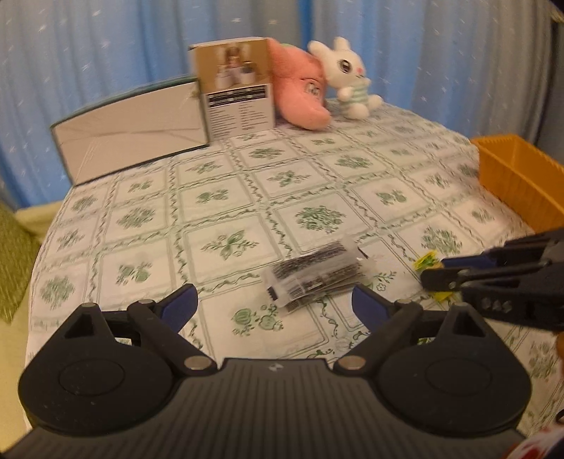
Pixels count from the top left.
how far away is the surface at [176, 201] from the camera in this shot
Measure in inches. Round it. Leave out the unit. 12
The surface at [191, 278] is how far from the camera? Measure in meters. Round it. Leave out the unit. 0.23
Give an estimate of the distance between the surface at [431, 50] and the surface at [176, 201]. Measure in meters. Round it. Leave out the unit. 0.93
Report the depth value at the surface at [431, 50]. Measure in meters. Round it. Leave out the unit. 0.64
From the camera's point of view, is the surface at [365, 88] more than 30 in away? no
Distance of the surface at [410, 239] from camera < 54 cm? yes
